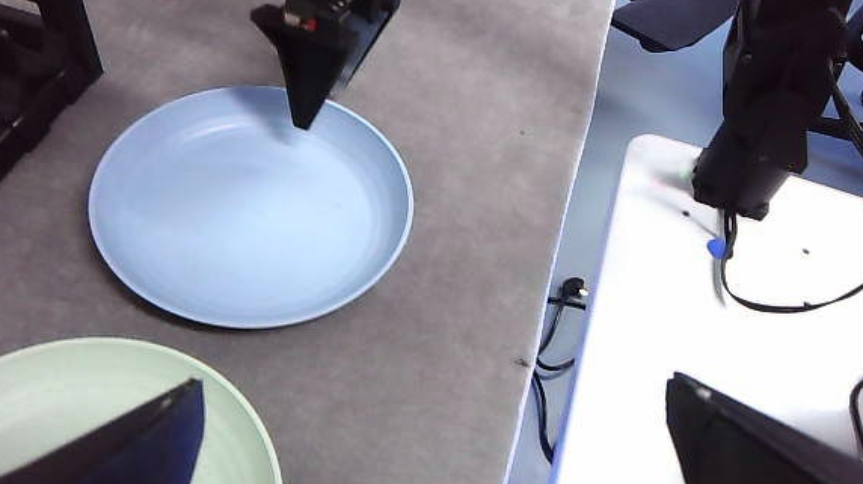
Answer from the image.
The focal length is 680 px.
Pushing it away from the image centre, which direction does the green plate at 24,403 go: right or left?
left
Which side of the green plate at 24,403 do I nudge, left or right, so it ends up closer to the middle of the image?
left
